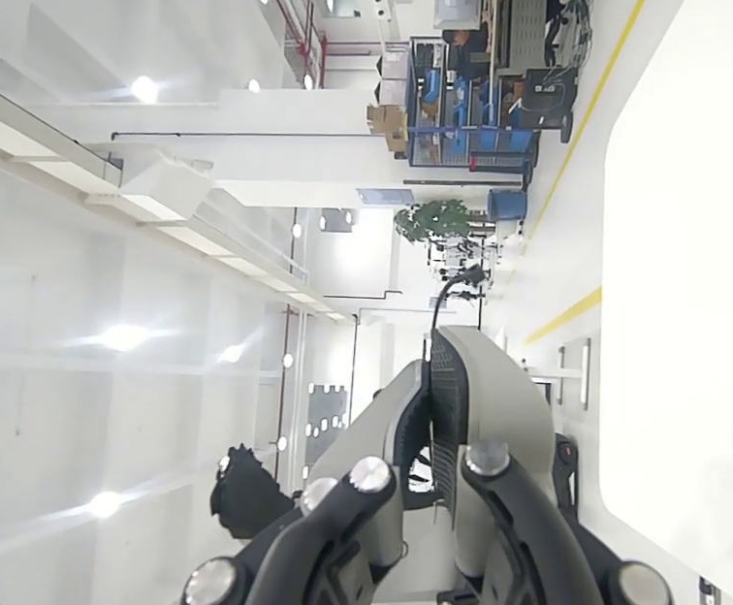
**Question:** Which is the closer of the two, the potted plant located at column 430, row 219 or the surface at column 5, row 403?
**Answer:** Closer: the surface at column 5, row 403

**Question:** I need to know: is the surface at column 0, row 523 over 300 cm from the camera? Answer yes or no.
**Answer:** yes

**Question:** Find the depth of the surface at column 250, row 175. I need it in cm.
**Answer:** 592.3 cm.

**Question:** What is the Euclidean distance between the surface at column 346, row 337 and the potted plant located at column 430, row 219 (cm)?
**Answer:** approx 331.3 cm

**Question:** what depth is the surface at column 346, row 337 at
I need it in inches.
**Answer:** Its depth is about 338.7 in.

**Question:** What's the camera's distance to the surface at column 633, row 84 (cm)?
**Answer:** Looks like 236.4 cm.

